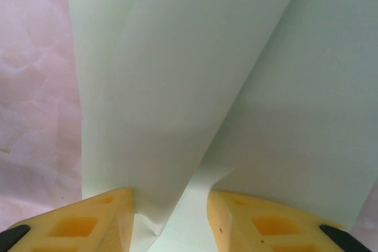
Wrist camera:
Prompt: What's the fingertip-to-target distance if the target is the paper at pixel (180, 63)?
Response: 2.1 in from the fingertips.

